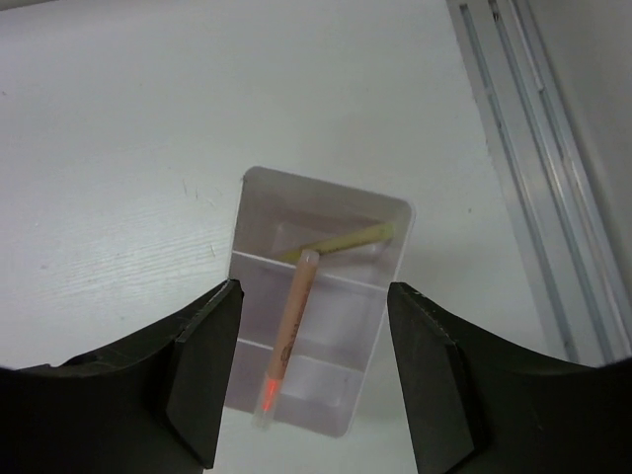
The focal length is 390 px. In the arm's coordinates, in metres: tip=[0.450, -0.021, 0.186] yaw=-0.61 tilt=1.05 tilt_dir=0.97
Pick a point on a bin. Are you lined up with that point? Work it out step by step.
Bin: at (321, 193)
Going straight down, the gripper lands at: (320, 301)
Error right in the picture ≈ 0.003 m
Error up in the picture ≈ 0.062 m
Picture right, in the arm's axes = (cos(yaw), sin(yaw)) = (cos(-0.61), sin(-0.61)) = (0.820, -0.573)
Picture up, in the arm's axes = (-sin(yaw), cos(yaw)) = (0.573, 0.820)
Move = error right · picture right + error up · picture up = 0.003 · (0.820, -0.573) + 0.062 · (0.573, 0.820) = (0.038, 0.049) m
Goal = tip + move = (0.450, -0.021) + (0.038, 0.049) = (0.488, 0.028) m
Length of the move = √(0.038² + 0.049²) = 0.062 m
Lined up (within 0.02 m)? 0.062 ≥ 0.02, so no
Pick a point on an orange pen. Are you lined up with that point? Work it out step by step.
Orange pen: at (288, 331)
Going straight down, the gripper lands at: (320, 301)
Error right in the picture ≈ -0.017 m
Error up in the picture ≈ -0.019 m
Picture right, in the arm's axes = (cos(yaw), sin(yaw)) = (cos(-0.61), sin(-0.61)) = (0.820, -0.573)
Picture up, in the arm's axes = (-sin(yaw), cos(yaw)) = (0.573, 0.820)
Move = error right · picture right + error up · picture up = -0.017 · (0.820, -0.573) + (-0.019) · (0.573, 0.820) = (-0.025, -0.006) m
Goal = tip + move = (0.450, -0.021) + (-0.025, -0.006) = (0.425, -0.027) m
Length of the move = √((-0.025)² + (-0.006)²) = 0.026 m
Lined up (within 0.02 m)? 0.026 ≥ 0.02, so no
